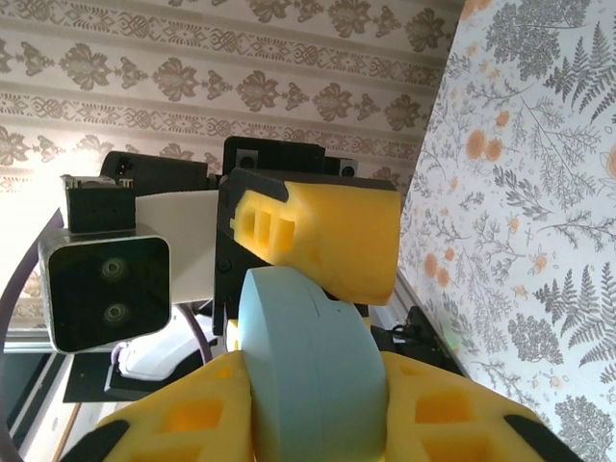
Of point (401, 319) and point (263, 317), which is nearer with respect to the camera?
point (263, 317)

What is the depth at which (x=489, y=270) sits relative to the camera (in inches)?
18.91

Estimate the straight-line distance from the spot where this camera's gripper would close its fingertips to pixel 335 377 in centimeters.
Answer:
2.1

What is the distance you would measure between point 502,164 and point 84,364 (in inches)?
38.04

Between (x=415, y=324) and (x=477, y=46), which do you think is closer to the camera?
(x=477, y=46)

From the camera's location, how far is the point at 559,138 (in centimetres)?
38.7

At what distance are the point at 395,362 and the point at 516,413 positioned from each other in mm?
27

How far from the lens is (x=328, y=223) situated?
0.097m

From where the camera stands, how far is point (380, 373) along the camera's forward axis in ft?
0.256

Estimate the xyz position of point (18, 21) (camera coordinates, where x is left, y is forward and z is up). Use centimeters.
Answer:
(42.6, 54.3, 30.5)

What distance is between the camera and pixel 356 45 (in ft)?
2.097

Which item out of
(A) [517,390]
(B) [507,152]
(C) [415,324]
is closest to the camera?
(A) [517,390]

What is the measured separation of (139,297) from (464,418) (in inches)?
4.74

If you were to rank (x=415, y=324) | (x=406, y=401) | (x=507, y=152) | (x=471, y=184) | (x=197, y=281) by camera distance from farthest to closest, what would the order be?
(x=415, y=324)
(x=471, y=184)
(x=507, y=152)
(x=197, y=281)
(x=406, y=401)

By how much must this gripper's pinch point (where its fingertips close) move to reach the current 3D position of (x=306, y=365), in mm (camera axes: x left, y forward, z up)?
(2, -20, 9)

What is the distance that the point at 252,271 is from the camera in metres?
0.097

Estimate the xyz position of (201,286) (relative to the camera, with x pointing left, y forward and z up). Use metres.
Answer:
(0.051, 0.176, -0.026)

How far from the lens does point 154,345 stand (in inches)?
15.51

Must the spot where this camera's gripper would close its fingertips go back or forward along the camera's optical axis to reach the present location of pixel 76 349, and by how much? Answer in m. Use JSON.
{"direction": "forward", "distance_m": 0.040}

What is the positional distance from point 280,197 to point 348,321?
42mm

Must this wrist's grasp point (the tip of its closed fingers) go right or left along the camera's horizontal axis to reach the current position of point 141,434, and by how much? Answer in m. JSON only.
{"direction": "left", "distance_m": 0.029}

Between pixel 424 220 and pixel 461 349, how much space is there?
21.9 cm

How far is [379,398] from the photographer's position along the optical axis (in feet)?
0.249

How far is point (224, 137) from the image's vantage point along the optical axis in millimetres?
677

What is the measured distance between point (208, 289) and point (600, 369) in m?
0.358

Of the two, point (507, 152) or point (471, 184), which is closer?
point (507, 152)

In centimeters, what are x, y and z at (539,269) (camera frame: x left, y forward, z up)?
(-24.8, 40.3, -4.3)
